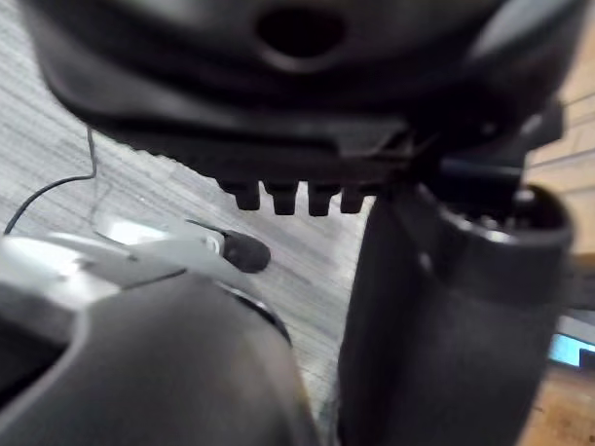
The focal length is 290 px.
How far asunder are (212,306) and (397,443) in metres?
0.063

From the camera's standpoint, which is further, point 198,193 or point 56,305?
point 198,193

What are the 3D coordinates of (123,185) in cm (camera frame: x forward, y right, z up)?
(49.6, -28.8, 6.1)

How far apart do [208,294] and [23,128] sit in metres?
0.559

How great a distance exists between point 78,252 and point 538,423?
0.538 meters

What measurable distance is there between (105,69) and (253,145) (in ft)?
0.092

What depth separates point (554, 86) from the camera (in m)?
0.047

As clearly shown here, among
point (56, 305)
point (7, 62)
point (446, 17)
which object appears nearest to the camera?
point (446, 17)

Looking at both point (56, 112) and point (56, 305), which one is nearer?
point (56, 305)

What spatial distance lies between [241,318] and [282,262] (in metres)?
0.474

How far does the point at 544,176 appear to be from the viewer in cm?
49.9

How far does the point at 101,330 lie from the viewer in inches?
2.39

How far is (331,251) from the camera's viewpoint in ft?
1.969

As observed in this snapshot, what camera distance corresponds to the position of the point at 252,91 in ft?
0.162

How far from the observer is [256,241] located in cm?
53.7

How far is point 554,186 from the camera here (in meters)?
0.470

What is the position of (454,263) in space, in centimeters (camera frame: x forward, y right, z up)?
(4.3, 2.3, -0.6)

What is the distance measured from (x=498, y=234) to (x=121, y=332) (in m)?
0.075

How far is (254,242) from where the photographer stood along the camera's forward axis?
1.731 ft

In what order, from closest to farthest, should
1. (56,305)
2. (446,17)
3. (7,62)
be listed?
1. (446,17)
2. (56,305)
3. (7,62)

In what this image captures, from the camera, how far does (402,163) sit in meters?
0.061

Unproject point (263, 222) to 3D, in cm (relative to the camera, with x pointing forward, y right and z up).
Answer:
(55.8, -6.4, 0.0)

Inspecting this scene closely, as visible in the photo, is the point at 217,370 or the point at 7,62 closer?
the point at 217,370
